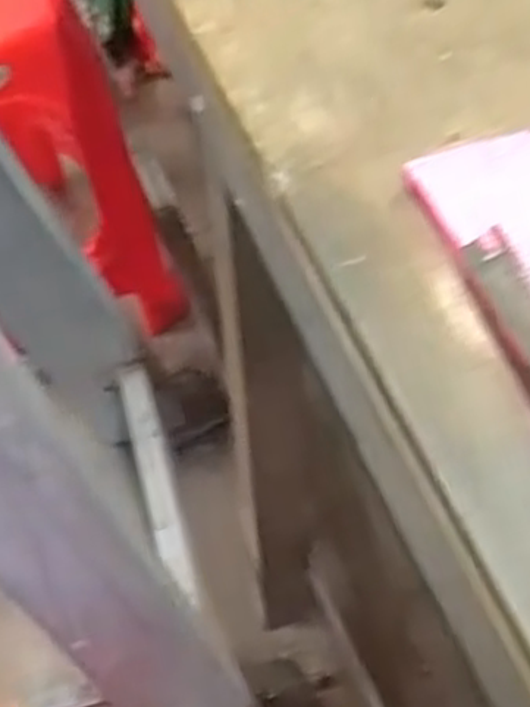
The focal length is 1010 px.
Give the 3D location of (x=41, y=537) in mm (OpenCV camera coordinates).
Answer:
(-161, 133, 742)

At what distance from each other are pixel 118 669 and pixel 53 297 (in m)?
0.392

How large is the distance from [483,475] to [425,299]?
90mm

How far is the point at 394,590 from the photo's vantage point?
111.0 cm

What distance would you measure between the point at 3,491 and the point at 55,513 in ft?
0.147

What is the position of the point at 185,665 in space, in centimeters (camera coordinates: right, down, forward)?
(-6.9, 27.2, 88.4)

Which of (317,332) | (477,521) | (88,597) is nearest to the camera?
(477,521)

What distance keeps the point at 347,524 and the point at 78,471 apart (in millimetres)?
471

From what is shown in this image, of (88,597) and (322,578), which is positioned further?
(322,578)

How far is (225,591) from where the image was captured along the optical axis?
3.813 feet

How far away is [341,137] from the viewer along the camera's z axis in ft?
1.673

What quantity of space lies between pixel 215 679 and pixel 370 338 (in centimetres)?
57.5

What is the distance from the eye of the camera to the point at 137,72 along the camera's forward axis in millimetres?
1615

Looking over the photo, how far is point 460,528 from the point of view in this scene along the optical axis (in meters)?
0.369

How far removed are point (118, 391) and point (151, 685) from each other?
34.1 cm

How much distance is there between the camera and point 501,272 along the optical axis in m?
0.424

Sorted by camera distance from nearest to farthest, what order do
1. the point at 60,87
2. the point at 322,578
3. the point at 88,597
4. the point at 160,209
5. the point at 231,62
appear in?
the point at 231,62 < the point at 88,597 < the point at 322,578 < the point at 60,87 < the point at 160,209

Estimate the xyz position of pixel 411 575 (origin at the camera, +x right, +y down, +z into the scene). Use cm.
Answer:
(16.2, 24.5, 110.3)

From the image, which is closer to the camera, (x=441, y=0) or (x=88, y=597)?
(x=441, y=0)

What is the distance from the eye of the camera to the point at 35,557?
0.760 m

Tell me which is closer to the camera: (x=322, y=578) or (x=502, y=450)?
(x=502, y=450)

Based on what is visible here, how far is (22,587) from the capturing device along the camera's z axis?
784 mm

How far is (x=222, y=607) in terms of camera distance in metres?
1.163
